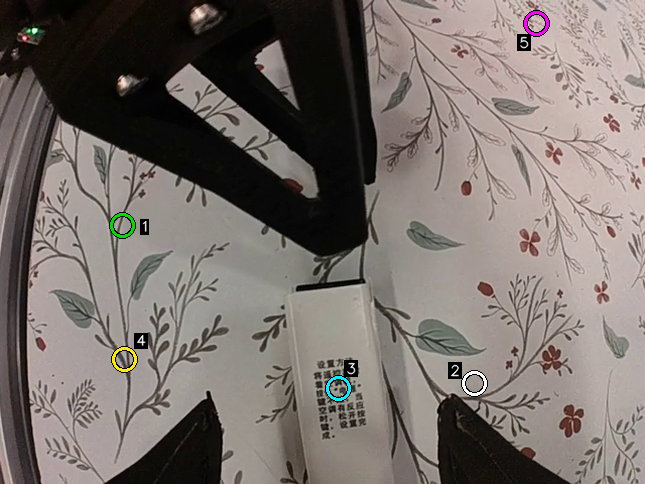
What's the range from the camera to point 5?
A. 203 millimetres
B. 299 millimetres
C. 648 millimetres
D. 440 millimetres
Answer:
A
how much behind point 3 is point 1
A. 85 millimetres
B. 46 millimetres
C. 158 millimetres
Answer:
B
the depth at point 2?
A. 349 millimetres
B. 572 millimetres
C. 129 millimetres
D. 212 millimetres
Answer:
C
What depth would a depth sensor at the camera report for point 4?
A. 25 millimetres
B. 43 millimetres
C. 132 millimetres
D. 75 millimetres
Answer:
C
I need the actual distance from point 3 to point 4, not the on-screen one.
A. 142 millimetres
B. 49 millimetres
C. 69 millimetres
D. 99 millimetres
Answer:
D
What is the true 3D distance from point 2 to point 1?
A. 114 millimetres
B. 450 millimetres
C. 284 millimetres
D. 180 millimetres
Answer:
D
